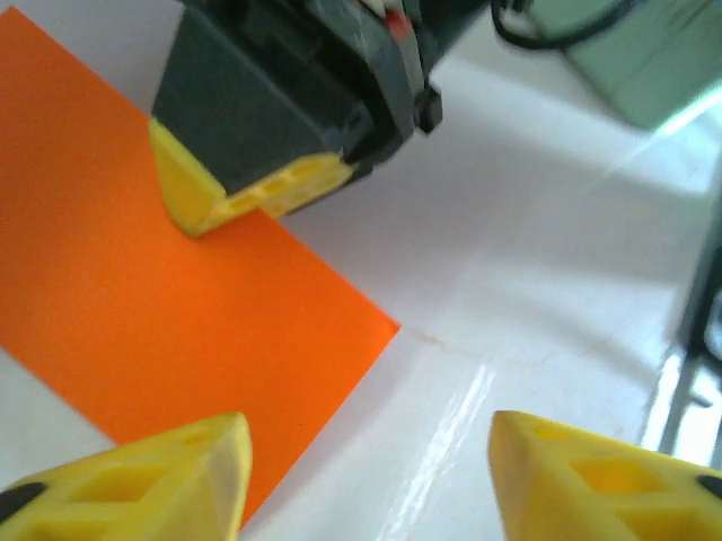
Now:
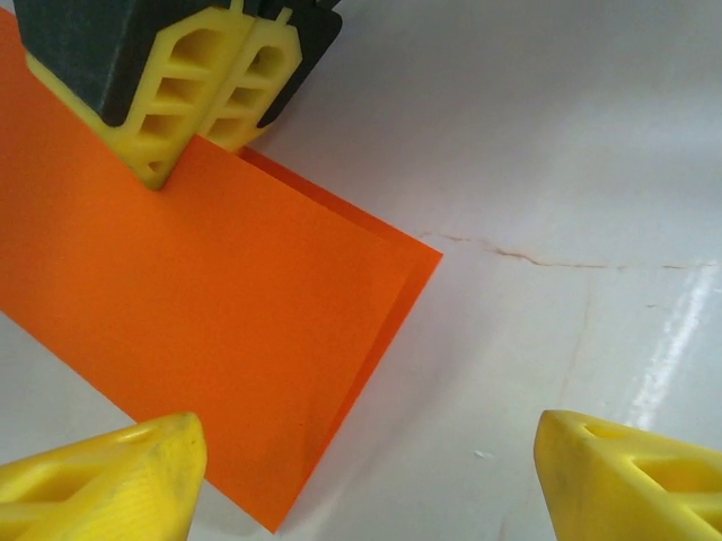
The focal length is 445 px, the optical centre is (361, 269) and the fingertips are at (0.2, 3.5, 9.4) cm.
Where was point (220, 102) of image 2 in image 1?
[286, 197]
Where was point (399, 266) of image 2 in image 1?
[378, 328]
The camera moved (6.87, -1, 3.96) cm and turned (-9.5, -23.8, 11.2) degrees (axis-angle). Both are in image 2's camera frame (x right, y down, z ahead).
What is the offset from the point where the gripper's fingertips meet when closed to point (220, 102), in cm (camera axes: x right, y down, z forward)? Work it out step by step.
In image 1: (286, 197)
Lens distortion: small
With the camera's turn undone = (286, 197) rotated by (9.5, 23.8, -11.2) degrees = (453, 115)
Shift in x = 453 − 220 = 233 px
Pixels from centre = 453 − 361 = 92 px
Depth = (focal length × move right − pixels from centre × move ahead) / shift = (445 × 6.87 − 92 × 3.96) / 233 = (3057.15 − 364.32) / 233 = 2692.83 / 233 = 11.6 cm
Right of the camera = (x − centre x) × depth / focal length = (220 − 361) × 11.6 / 445 = -3.7 cm
Down from the camera = (y − centre y) × depth / focal length = (102 − 269) × 11.6 / 445 = -4.4 cm
From the fingertips = (right, down, depth) − fingertips = (-3.7, -4.4, 11.6) − (0.2, 3.5, 9.4) = (-3.9, -7.9, 2.2) cm
Between the fingers? no
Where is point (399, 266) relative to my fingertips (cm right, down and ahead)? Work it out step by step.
In image 1: (378, 328)
Lens distortion: small
With the camera's turn undone = (378, 328) rotated by (9.5, 23.8, -11.2) degrees = (581, 231)
Shift in x = 581 − 399 = 182 px
Pixels from centre = 581 − 361 = 220 px
Depth = (focal length × move right − pixels from centre × move ahead) / shift = (445 × 6.87 − 220 × 3.96) / 182 = (3057.15 − 871.2) / 182 = 2185.95 / 182 = 12.0 cm
Right of the camera = (x − centre x) × depth / focal length = (399 − 361) × 12.0 / 445 = 1.0 cm
Down from the camera = (y − centre y) × depth / focal length = (266 − 269) × 12.0 / 445 = -0.1 cm
From the fingertips = (right, down, depth) − fingertips = (1.0, -0.1, 12.0) − (0.2, 3.5, 9.4) = (0.8, -3.6, 2.6) cm
Between the fingers? no
